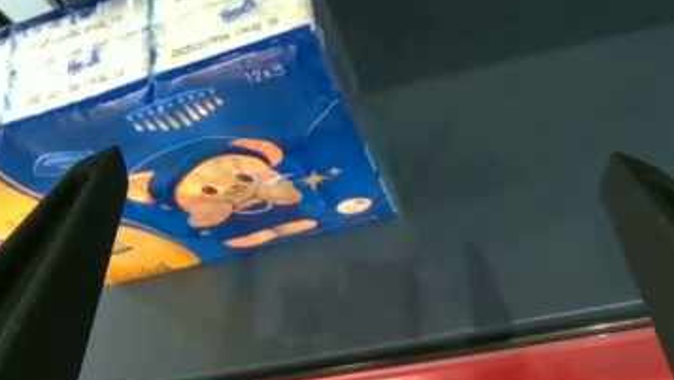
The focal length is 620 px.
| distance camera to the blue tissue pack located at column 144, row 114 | 19.5cm. |
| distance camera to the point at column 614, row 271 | 27.0cm. |
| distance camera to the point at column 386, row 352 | 27.7cm. |
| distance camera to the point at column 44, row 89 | 19.5cm. |
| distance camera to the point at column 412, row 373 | 27.3cm. |
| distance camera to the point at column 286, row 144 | 22.4cm. |
